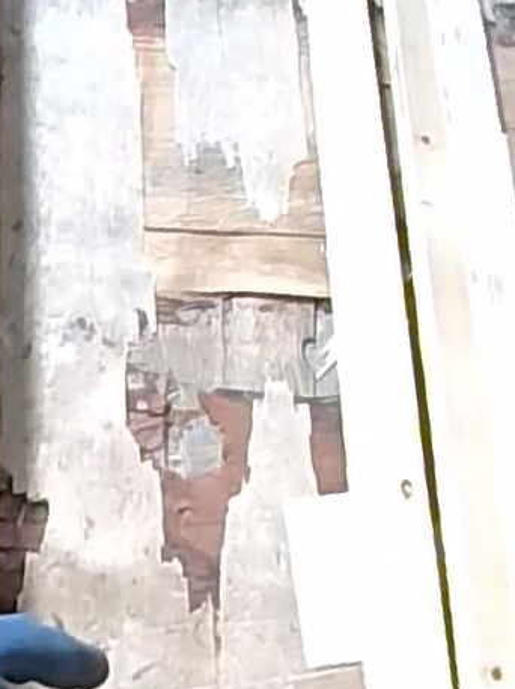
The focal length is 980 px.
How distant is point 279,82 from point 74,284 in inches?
7.05

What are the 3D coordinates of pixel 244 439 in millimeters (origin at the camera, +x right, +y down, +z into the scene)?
(-7, 48, 504)

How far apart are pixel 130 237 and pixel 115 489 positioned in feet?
0.469

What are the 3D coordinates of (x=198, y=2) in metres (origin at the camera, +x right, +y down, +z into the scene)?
(-0.038, -0.218, 0.607)

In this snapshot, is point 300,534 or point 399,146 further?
point 399,146

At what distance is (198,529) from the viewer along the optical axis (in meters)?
0.485

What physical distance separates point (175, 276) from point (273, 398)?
0.088 m

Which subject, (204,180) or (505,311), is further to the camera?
(204,180)

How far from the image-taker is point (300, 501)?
492mm

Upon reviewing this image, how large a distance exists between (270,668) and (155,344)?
0.558 feet

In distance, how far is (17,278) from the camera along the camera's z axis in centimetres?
52.7

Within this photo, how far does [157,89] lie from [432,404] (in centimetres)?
24.8

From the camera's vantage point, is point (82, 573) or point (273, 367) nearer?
point (82, 573)

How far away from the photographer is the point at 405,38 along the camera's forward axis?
0.579m

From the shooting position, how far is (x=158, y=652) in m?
0.462

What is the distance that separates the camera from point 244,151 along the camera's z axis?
0.569 metres

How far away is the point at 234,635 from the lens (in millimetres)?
468

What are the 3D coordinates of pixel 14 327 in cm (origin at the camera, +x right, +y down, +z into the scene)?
(-12.8, -0.9, 51.7)

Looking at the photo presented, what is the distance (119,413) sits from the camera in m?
0.505

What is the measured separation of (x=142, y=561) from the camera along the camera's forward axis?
1.561 ft

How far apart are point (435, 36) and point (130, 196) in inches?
8.20
